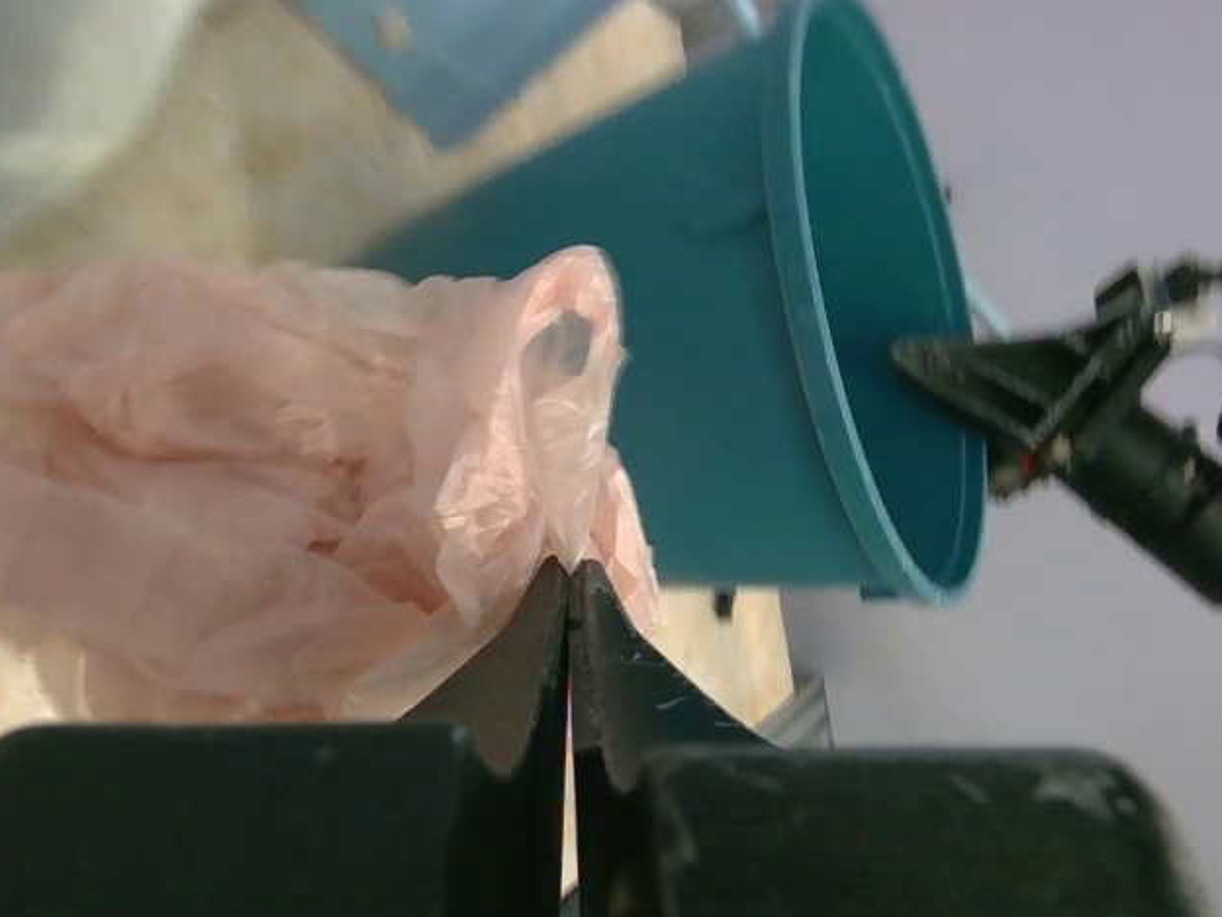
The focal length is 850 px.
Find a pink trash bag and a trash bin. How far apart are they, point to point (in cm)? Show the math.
Pink trash bag: at (243, 475), depth ≈ 15.5 cm
Trash bin: at (751, 187), depth ≈ 26.6 cm
Offset in the image plane ≈ 14.7 cm
Depth offset = 26.6 − 15.5 = 11.1 cm
Total distance = √(offset in the image plane² + depth offset²) = √(14.7² + 11.1²) = 18.4 cm
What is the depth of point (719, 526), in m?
0.304
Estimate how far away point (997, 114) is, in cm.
76.7
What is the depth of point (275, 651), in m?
0.149
